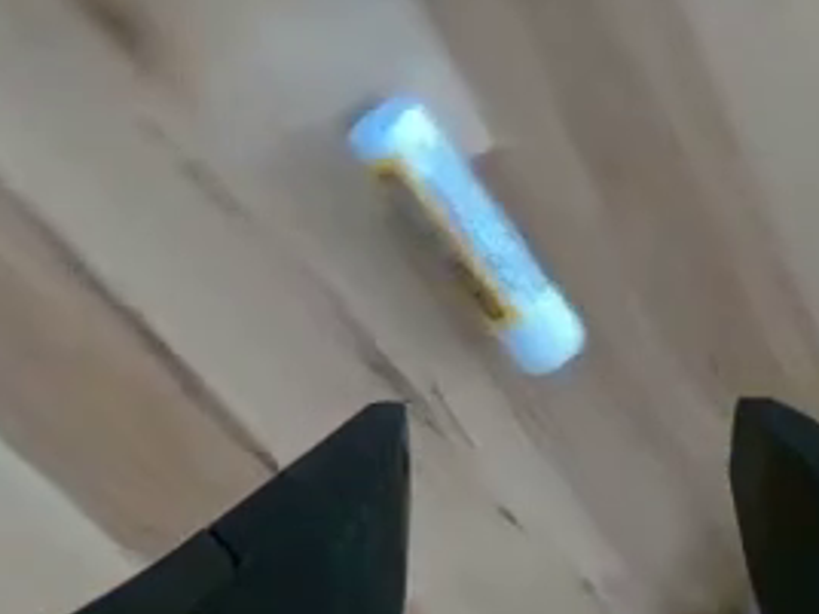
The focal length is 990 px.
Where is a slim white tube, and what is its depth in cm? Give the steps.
Position in the image: (466, 236)
Edge pixels: (370, 104), (570, 362)
Apparent size = √((570 − 370)² + (362 − 104)²) = 326 px
Physical size ≈ 7.8 cm
Distance = focal length × physical size / apparent size = 990 × 7.8 / 326 = 23.7 cm
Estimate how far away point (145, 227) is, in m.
0.213
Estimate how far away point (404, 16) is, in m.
0.210
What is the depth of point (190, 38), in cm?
19.9
